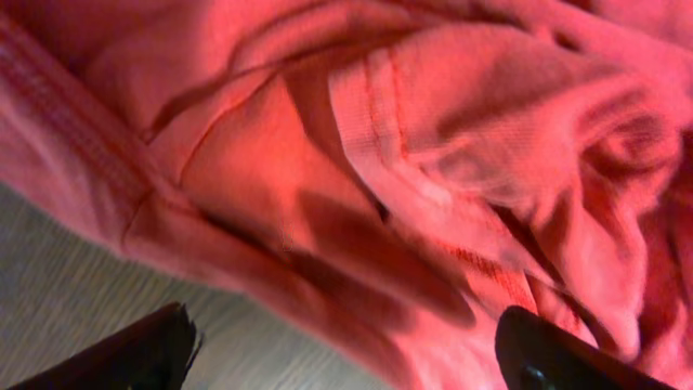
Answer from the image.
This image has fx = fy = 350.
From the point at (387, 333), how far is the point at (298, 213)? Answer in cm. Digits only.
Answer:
5.4
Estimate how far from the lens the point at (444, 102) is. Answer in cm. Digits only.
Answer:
9.9
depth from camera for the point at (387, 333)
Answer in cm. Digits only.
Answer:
12.7
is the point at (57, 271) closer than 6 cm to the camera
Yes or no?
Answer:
No
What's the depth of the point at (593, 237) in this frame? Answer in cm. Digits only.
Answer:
11.1
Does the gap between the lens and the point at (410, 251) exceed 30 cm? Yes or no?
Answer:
No
